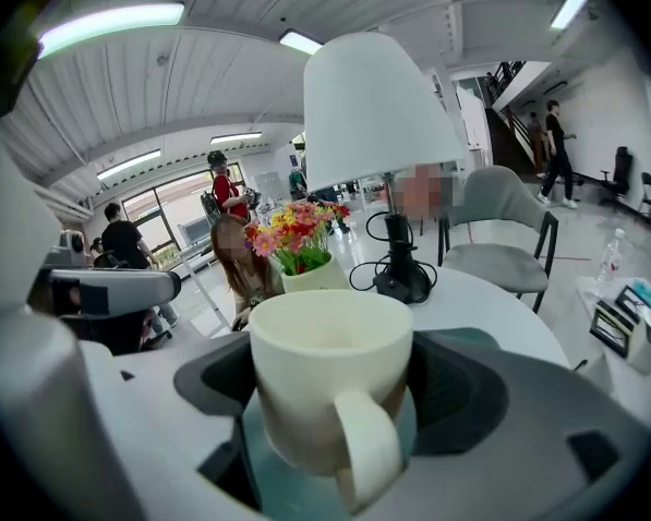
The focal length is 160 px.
The distance from the surface at (458, 300) to the surface at (285, 128) is 5.06 metres.
The range from the camera to the surface at (300, 103) is 2.66 metres.
From the camera, the surface at (431, 238) is more distant than the surface at (221, 162) by 0.47 metres.
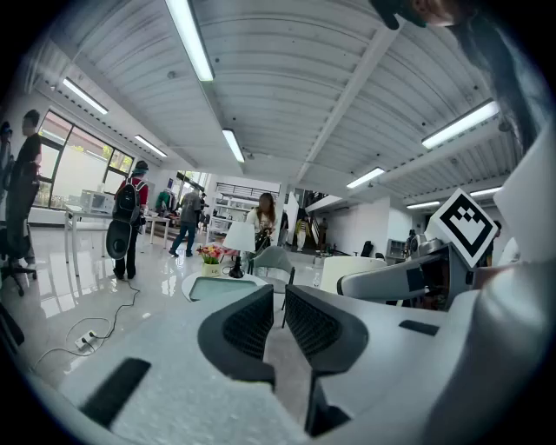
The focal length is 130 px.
The distance from the surface at (226, 133) to the surface at (220, 167) is 2.60 metres.
The range from the camera to the surface at (226, 133) is 2.01 metres.
From the camera, the surface at (321, 138) is more distant than the surface at (234, 329) by 2.08 metres.
